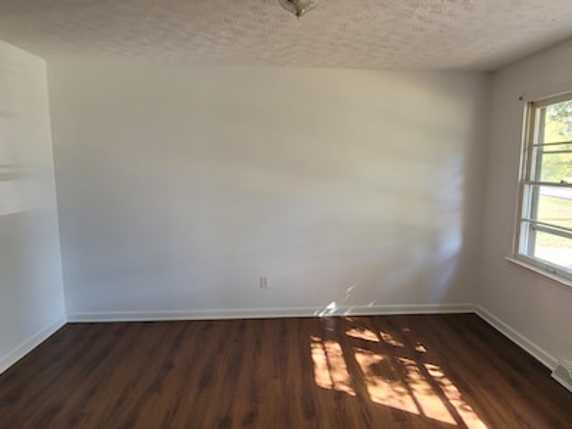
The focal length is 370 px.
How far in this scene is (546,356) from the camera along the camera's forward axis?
2706 mm

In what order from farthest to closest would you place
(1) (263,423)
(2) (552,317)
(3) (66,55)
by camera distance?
(3) (66,55) → (2) (552,317) → (1) (263,423)

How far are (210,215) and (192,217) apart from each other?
161 mm

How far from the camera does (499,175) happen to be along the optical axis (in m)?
3.36

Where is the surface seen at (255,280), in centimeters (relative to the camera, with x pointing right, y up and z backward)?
(-28, -65, -369)

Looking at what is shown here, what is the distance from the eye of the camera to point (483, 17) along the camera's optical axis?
219 centimetres

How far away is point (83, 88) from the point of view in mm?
3397

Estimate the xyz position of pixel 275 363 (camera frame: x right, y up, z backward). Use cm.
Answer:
(-7, -115, -285)

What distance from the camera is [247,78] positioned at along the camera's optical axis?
3.40 metres

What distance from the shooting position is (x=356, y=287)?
3.72m

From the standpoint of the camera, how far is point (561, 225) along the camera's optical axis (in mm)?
2733

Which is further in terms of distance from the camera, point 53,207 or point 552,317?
point 53,207

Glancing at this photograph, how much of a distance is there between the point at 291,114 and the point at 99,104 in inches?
67.6

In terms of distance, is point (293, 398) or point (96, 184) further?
point (96, 184)

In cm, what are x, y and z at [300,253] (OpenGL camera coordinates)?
(16, -38, -365)

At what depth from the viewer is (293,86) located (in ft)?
11.2

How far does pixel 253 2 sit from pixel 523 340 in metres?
3.27

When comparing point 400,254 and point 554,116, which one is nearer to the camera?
point 554,116

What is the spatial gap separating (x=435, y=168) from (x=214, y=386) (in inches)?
108

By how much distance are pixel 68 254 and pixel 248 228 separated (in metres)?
1.70

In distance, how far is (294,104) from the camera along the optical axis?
344cm

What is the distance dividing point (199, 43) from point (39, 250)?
2200 mm

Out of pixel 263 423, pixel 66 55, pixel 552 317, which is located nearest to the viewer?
pixel 263 423
